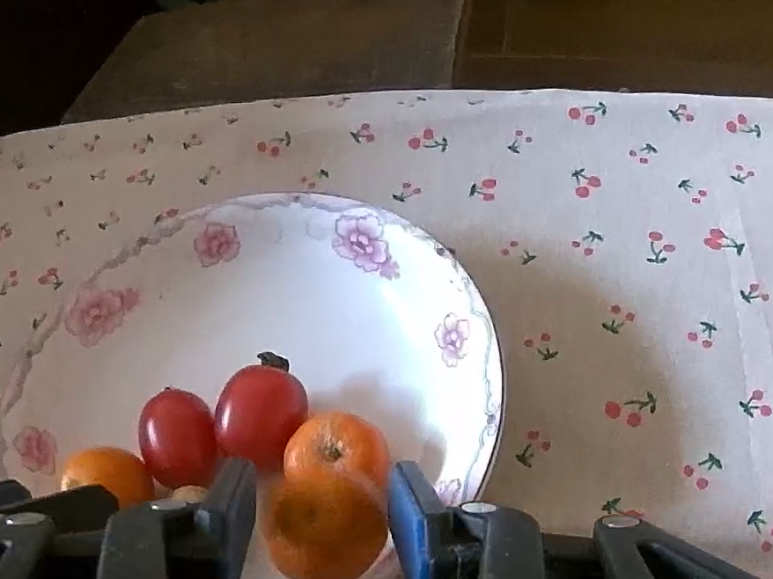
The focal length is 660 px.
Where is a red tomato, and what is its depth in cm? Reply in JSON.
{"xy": [173, 428], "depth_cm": 21.8}
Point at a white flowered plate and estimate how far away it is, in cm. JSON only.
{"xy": [373, 312], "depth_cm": 25.1}
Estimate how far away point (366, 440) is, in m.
0.201
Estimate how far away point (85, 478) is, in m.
0.208
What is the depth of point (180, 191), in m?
0.346
